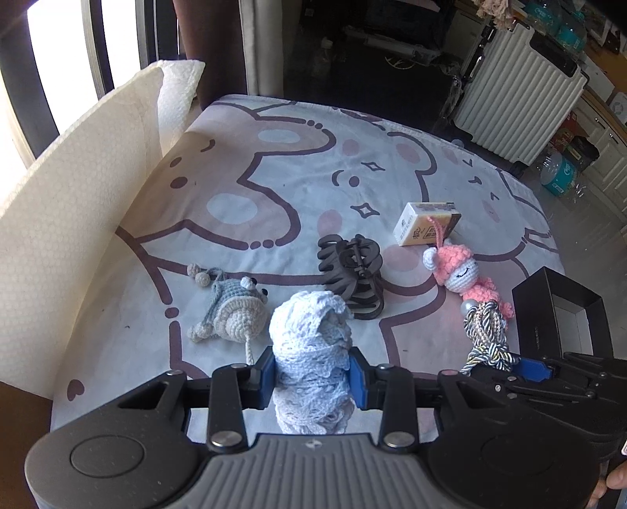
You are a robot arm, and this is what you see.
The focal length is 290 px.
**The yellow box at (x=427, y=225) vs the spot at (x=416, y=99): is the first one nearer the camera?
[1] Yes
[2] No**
1

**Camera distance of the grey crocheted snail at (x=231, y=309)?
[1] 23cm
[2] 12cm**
1

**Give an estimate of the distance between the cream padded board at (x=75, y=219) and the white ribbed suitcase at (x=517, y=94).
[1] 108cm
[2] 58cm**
1

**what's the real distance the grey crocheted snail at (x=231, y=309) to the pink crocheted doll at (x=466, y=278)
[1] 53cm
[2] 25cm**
2

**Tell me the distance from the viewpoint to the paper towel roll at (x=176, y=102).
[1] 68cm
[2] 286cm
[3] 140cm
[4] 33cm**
4

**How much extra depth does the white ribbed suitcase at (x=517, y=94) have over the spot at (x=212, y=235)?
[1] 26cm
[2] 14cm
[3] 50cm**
1

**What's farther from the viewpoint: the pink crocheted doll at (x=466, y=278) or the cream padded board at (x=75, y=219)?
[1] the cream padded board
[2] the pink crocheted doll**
2

